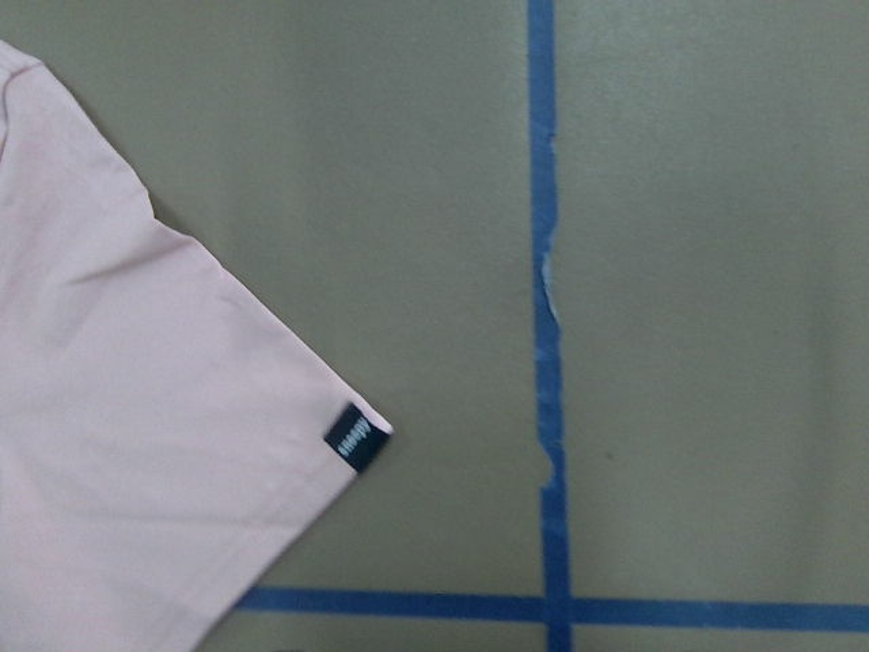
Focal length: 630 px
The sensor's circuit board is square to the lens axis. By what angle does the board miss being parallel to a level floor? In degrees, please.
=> 9
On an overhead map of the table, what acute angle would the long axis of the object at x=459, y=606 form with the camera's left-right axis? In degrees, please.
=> 2
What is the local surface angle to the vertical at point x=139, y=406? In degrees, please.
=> 89
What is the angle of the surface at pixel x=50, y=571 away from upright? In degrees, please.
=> 66
